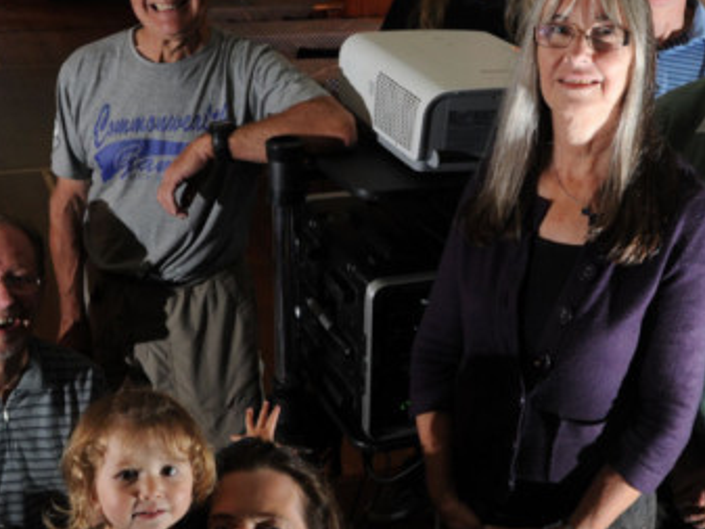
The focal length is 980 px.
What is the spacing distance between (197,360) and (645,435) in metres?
1.21

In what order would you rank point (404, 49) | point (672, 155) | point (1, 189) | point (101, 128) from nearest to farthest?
point (672, 155), point (404, 49), point (101, 128), point (1, 189)

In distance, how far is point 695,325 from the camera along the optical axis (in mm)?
1419

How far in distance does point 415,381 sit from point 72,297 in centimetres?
102

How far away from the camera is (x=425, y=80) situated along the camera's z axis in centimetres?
157

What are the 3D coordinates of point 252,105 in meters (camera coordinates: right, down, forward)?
(-0.23, -0.36, 2.22)

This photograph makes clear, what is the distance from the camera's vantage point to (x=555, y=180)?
4.87ft

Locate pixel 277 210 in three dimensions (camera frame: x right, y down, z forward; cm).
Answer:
(-13, -9, 167)

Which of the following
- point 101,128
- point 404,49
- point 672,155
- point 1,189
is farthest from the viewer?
point 1,189

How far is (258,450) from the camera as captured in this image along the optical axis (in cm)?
148

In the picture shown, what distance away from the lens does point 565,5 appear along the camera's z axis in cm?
137

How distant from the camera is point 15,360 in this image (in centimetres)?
197

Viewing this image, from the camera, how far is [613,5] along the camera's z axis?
4.41 feet

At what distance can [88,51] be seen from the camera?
2.27 meters

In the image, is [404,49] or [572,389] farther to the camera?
[404,49]

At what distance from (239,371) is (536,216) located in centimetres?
117

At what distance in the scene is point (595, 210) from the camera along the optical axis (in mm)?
1424

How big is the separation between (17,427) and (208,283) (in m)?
0.56

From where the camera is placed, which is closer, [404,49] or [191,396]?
[404,49]

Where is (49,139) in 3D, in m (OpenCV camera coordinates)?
(-2.41, -1.00, 7.83)

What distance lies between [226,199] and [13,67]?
8.76 m

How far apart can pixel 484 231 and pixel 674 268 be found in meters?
0.28
